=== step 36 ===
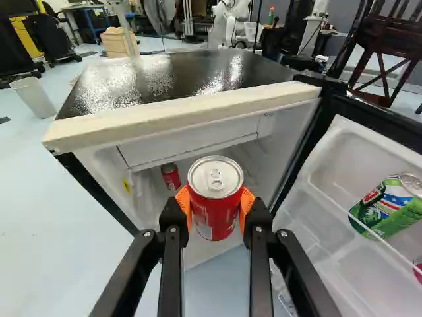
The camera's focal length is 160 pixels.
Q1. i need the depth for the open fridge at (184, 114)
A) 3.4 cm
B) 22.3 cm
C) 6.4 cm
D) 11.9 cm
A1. B) 22.3 cm

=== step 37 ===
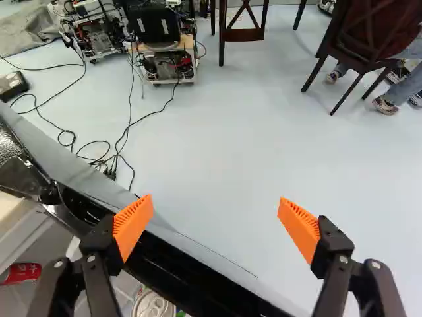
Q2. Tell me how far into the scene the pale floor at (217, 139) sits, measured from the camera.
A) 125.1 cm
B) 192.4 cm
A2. A) 125.1 cm

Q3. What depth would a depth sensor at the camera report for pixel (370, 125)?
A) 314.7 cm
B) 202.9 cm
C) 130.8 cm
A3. C) 130.8 cm

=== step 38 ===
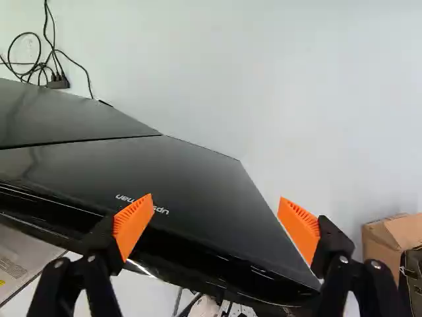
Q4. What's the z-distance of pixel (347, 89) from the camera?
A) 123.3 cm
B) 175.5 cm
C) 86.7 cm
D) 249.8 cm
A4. C) 86.7 cm

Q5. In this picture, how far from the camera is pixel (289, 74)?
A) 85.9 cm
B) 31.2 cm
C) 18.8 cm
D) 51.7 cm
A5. A) 85.9 cm

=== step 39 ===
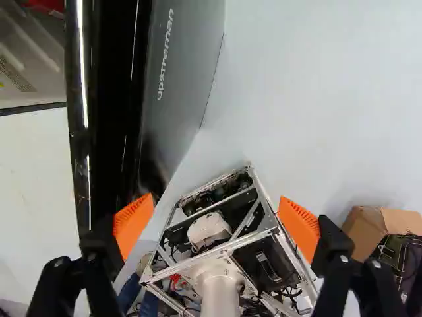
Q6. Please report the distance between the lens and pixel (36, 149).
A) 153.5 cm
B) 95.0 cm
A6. B) 95.0 cm

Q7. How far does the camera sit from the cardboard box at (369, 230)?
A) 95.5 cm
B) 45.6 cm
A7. A) 95.5 cm

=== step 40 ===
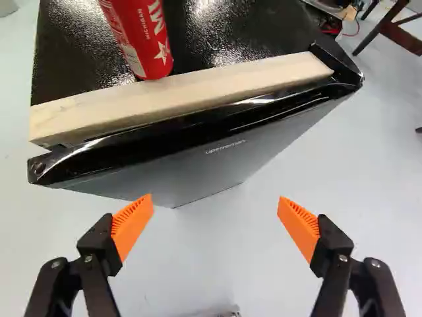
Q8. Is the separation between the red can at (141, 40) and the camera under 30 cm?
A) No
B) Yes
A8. B) Yes

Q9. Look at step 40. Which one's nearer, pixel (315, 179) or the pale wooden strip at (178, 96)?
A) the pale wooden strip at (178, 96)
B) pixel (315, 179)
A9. A) the pale wooden strip at (178, 96)

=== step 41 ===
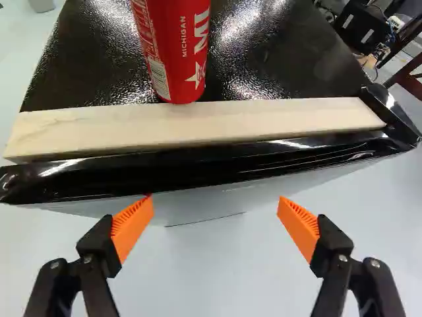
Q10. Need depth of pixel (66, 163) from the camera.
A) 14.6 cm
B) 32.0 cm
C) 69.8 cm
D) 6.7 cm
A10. A) 14.6 cm

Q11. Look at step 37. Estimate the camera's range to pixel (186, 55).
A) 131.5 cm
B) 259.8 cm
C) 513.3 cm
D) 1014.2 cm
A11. A) 131.5 cm

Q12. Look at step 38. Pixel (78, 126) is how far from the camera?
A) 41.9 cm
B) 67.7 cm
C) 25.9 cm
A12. A) 41.9 cm

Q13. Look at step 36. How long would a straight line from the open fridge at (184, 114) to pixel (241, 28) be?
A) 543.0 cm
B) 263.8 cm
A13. B) 263.8 cm

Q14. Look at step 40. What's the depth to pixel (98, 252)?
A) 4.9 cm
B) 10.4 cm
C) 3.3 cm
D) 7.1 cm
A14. B) 10.4 cm

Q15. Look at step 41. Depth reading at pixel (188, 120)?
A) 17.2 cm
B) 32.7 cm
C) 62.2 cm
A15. A) 17.2 cm

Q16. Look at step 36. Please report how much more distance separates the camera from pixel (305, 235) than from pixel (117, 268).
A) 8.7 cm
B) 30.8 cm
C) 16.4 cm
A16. B) 30.8 cm

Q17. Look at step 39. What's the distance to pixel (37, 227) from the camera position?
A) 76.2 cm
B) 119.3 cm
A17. B) 119.3 cm

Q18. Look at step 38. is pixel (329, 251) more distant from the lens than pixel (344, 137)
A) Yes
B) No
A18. B) No

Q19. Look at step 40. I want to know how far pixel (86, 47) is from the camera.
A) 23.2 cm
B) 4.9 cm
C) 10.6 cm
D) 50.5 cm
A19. A) 23.2 cm

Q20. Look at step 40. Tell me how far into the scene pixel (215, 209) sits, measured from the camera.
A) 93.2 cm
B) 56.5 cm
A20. A) 93.2 cm

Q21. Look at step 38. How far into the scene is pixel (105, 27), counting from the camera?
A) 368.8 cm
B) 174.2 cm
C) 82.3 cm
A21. C) 82.3 cm

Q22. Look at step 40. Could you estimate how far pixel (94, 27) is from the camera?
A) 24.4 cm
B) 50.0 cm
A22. A) 24.4 cm

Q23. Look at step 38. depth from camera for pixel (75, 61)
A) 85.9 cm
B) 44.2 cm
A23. A) 85.9 cm

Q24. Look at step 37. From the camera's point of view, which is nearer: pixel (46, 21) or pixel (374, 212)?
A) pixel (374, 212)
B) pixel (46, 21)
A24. A) pixel (374, 212)

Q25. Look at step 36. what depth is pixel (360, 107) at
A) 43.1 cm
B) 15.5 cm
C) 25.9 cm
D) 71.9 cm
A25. C) 25.9 cm

